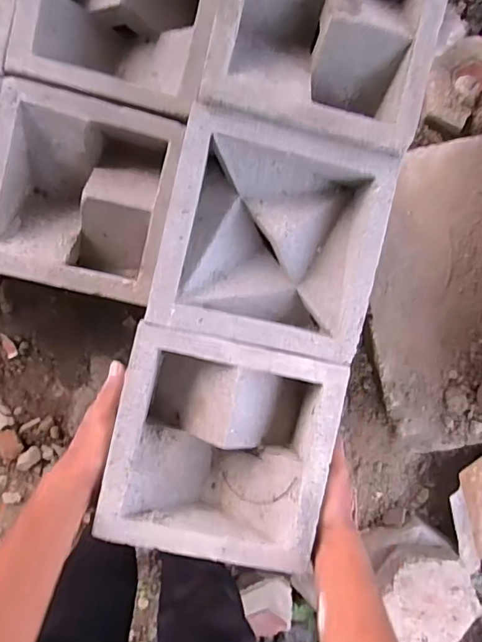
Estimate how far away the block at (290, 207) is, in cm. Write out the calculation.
Edge pixels: (297, 130), (250, 342)
Real size ≈ 20.8 cm
Apparent size = √((297 - 250)² + (342 - 130)²) = 217 px
Focal length ≈ 500 px
Distance from the camera = focal length · real size / apparent size = 500 · 20.8 / 217 = 47.9 cm
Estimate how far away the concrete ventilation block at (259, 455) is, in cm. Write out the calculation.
Edge pixels: (248, 345), (201, 558)
Real size ≈ 21.3 cm
Apparent size = √((248 - 201)² + (558 - 345)²) = 218 px
Distance from the camera = focal length · real size / apparent size = 500 · 21.3 / 218 = 48.9 cm
